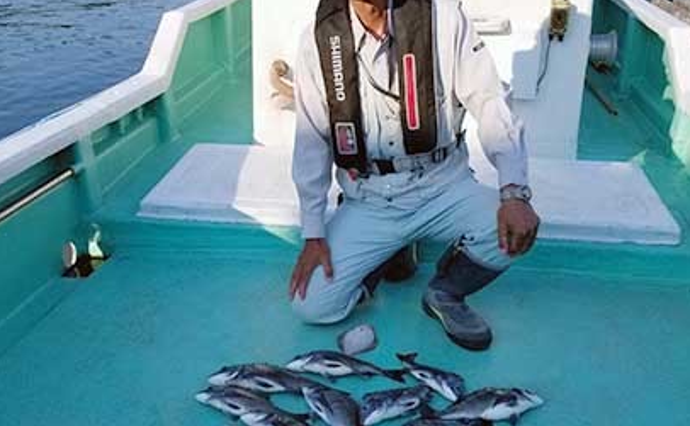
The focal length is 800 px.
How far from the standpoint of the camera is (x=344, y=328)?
3157mm

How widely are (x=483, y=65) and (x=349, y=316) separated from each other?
1111 millimetres

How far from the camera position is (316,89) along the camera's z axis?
3.04 meters

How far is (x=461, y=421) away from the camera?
8.42 ft

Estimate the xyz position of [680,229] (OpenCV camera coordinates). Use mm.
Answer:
(1526, 77, 3618)

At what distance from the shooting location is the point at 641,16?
5.68 meters

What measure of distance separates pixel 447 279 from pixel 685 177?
196 cm

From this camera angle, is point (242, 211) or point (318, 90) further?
point (242, 211)

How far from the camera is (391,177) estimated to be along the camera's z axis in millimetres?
3135

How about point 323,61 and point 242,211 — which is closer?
point 323,61

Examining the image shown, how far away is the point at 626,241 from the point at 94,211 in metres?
2.43

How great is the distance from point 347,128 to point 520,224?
28.9 inches

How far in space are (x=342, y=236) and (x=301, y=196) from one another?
0.80ft

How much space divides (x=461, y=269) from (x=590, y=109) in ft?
11.1

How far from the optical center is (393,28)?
2.94m

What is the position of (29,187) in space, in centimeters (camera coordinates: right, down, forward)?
(-132, -11, 340)

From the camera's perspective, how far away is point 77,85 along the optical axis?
546 inches

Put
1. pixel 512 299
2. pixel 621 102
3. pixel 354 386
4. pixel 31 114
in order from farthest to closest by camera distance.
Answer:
pixel 31 114
pixel 621 102
pixel 512 299
pixel 354 386

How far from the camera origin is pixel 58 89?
13798mm

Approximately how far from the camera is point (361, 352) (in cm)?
299

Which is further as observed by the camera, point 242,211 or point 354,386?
point 242,211

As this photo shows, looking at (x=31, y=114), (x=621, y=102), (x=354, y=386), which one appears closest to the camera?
(x=354, y=386)

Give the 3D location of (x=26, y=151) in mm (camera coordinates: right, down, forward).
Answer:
(-1272, -244, 3239)
